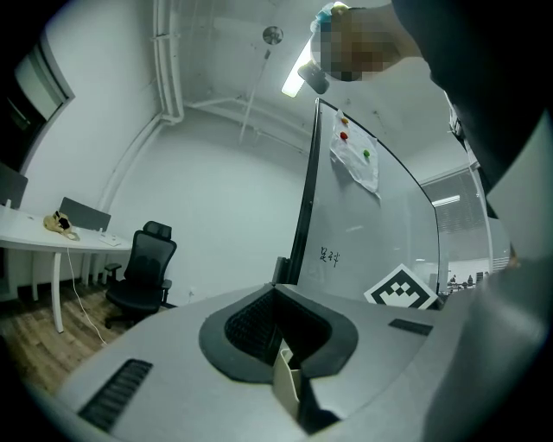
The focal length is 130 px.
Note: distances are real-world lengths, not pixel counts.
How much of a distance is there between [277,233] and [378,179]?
1733mm

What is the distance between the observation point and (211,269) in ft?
5.25

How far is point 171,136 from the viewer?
65.28 inches

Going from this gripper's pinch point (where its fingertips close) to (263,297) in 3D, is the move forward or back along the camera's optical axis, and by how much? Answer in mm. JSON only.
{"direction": "back", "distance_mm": 20}

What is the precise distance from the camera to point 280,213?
2.10m

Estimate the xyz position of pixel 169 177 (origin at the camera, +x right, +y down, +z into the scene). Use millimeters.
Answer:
(-1560, -647, 1585)

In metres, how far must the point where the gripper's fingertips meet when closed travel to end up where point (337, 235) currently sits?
0.19

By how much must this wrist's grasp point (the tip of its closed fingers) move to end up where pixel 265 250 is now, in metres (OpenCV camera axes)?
(-0.139, 0.397, 1.792)

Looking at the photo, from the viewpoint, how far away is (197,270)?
5.032ft

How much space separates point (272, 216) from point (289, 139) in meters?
1.62

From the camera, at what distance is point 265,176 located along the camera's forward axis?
2150 millimetres

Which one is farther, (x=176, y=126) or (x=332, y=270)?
(x=176, y=126)

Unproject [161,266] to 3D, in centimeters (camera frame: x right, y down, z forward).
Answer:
(-119.5, 48.4, 107.7)

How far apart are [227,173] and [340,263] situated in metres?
2.08

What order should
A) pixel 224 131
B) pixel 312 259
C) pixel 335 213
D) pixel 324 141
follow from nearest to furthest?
pixel 312 259, pixel 335 213, pixel 324 141, pixel 224 131

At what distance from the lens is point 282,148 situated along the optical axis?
94.74 inches

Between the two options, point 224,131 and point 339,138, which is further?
point 224,131

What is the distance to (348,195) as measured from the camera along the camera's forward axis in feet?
0.92

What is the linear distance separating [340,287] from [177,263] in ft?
6.31

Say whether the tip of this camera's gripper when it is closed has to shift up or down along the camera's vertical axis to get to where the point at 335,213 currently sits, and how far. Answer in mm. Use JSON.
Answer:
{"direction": "up", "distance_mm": 68}

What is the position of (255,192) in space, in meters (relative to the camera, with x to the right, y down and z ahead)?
(-0.304, -0.455, 2.030)

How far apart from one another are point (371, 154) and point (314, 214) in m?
0.36

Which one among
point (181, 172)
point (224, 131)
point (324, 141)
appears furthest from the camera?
point (224, 131)

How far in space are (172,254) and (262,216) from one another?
1304 millimetres

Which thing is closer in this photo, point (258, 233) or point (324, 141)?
point (324, 141)

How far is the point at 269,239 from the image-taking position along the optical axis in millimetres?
1956

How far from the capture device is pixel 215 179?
6.063 feet
